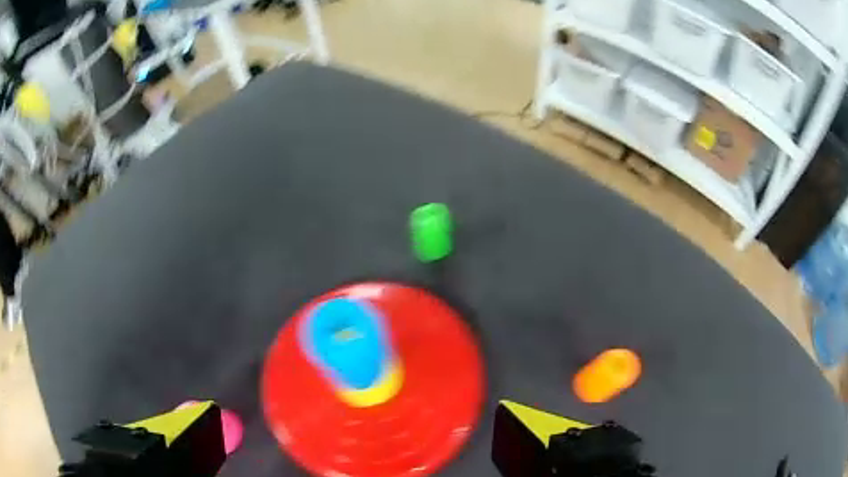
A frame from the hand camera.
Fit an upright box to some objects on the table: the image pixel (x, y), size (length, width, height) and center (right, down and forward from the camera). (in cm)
orange plastic cylinder: [613, 371]; [4.3, 2.8, 5.4]; [14.6, 10.7, 26.0] cm
green plastic cylinder: [430, 225]; [5.7, 3.1, 5.2]; [1.6, -0.9, 34.8] cm

